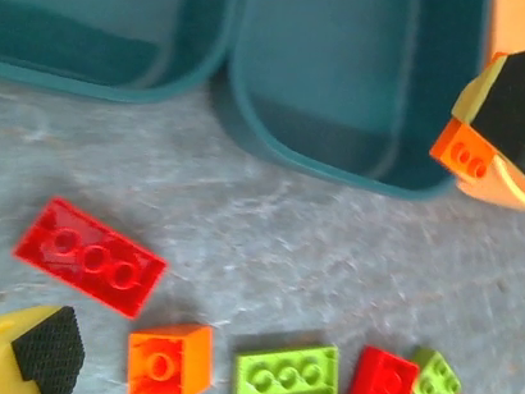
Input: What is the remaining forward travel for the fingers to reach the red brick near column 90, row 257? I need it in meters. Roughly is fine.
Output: About 0.12 m, forward only.
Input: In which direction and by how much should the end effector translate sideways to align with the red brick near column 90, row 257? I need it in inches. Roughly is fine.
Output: Probably 4 in to the left.
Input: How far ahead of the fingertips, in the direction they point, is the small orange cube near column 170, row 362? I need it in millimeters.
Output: The small orange cube near column 170, row 362: 106 mm.
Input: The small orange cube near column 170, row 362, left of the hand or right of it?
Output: I'm going with left.
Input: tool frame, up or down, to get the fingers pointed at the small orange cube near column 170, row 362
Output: You'd move down.
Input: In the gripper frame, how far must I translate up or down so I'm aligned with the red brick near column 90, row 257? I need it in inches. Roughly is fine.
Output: It's 3 in down.
